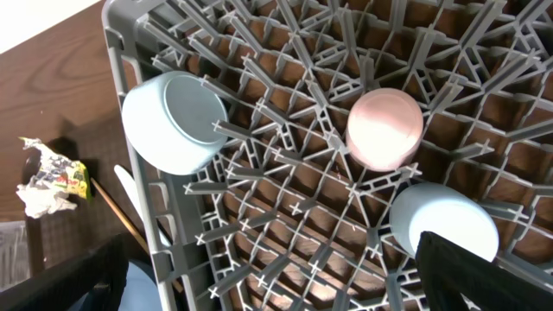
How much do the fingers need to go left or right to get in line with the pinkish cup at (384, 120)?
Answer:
Right 8.7 centimetres
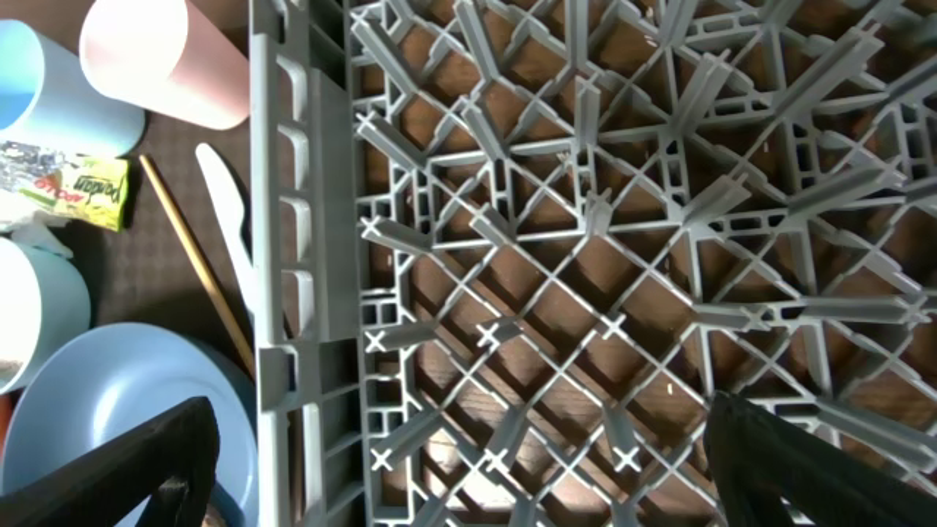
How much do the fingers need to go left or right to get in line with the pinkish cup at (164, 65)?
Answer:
Left 18.5 centimetres
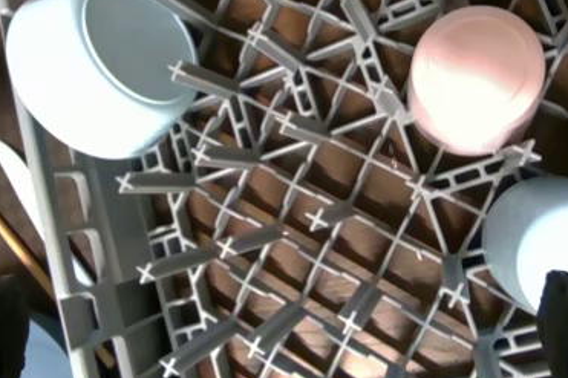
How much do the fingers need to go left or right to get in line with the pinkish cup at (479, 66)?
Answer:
Right 8.5 centimetres
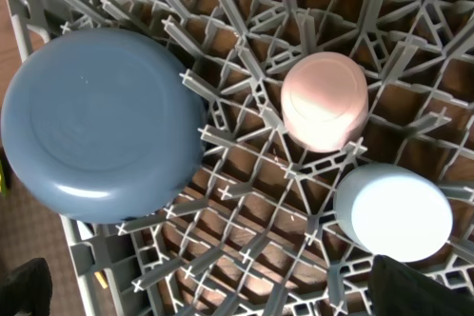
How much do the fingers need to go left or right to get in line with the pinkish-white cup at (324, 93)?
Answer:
Right 7.5 centimetres
